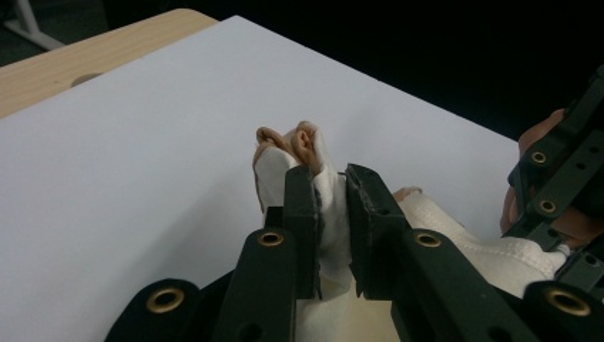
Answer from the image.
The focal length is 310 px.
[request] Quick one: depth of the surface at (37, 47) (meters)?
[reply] Its depth is about 1.327 m.
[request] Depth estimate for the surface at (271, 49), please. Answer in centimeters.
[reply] Looks like 44.8 cm.
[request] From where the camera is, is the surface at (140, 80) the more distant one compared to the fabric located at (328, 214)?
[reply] Yes
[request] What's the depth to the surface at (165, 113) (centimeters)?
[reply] The surface at (165, 113) sits about 30.9 cm away.
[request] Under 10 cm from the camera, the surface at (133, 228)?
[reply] No
